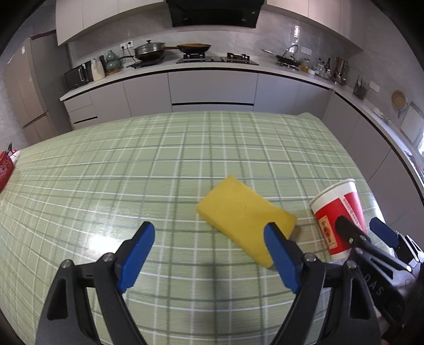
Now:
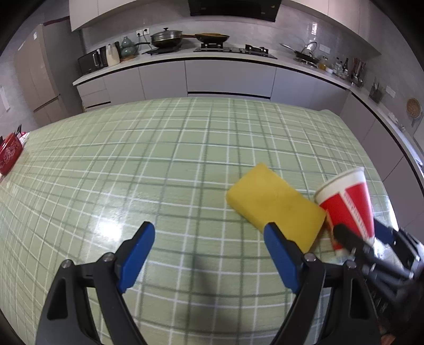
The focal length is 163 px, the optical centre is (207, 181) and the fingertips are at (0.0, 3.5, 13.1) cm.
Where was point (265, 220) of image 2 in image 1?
[234, 230]
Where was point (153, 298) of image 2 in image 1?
[136, 303]
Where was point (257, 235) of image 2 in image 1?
[228, 244]
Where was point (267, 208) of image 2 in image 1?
[236, 218]
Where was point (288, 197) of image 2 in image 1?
[257, 206]
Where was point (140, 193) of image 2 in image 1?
[122, 209]
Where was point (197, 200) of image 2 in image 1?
[172, 214]
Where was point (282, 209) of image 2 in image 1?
[249, 219]
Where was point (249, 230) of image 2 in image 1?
[220, 239]
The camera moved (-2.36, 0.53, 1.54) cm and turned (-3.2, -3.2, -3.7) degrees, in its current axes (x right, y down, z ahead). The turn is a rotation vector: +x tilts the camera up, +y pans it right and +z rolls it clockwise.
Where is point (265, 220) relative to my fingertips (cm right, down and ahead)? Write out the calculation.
In image 1: (234, 230)
Lens distortion: too large to triangulate
Depth ≈ 14.7 cm
Right of the camera ≈ 5.7 cm
Down from the camera ≈ 3.9 cm
From the fingertips = (right, down, depth) − fingertips = (5.7, 3.9, 14.7) − (0.0, 3.5, 13.1) = (5.7, 0.4, 1.6) cm
Would closing now pinch that exact spot? no
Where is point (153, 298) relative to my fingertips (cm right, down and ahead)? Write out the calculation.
In image 1: (136, 303)
Lens distortion: too large to triangulate
Depth ≈ 12.1 cm
Right of the camera ≈ -5.2 cm
Down from the camera ≈ 11.3 cm
From the fingertips = (right, down, depth) − fingertips = (-5.2, 11.3, 12.1) − (0.0, 3.5, 13.1) = (-5.2, 7.8, -1.0) cm
Would closing now pinch that exact spot? no
